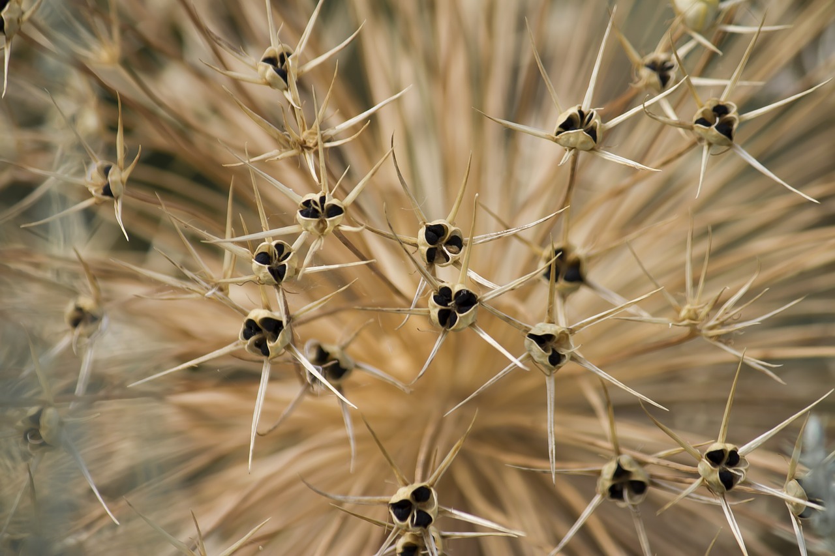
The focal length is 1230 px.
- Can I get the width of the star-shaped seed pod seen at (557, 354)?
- Approximately 3.4 centimetres.
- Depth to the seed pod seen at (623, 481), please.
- Approximately 20.2 centimetres.
